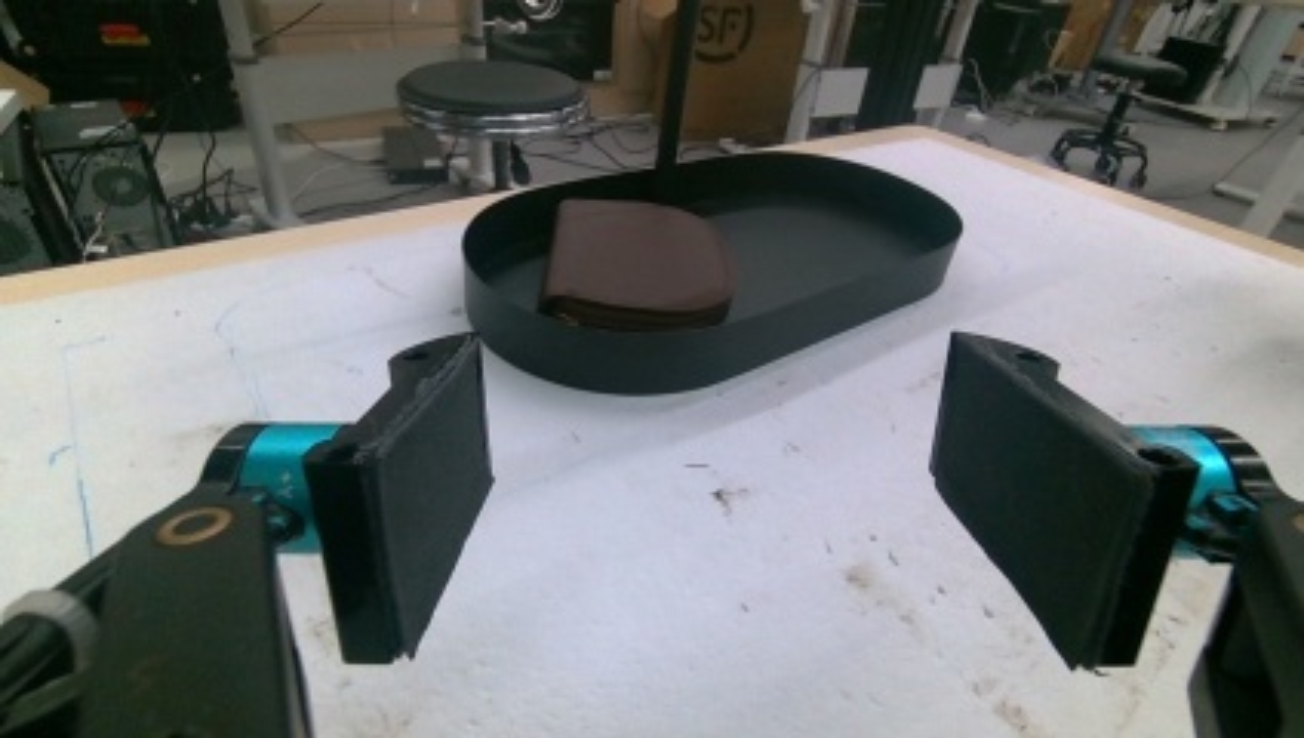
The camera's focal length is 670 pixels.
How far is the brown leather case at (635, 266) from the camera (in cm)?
29.5
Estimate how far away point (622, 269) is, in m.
0.292
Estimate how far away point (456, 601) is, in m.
0.187
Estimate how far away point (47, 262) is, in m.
1.109
